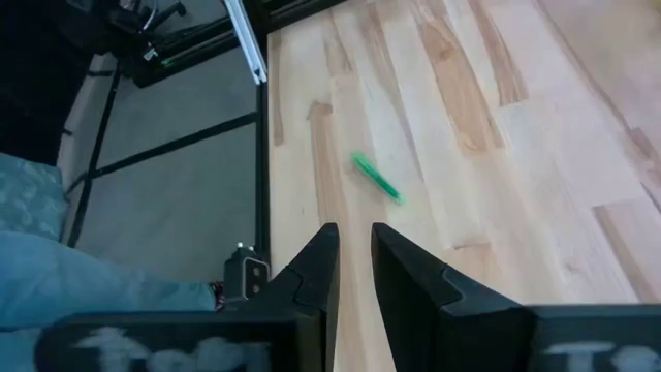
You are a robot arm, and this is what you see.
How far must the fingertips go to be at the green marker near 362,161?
~28.9 centimetres
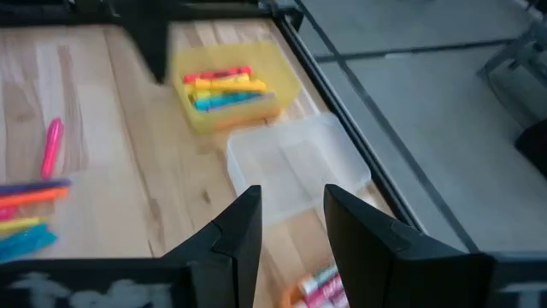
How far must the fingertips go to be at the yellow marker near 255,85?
~40.7 centimetres
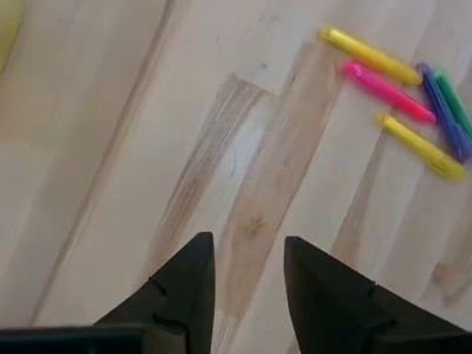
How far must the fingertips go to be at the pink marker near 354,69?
~23.0 centimetres
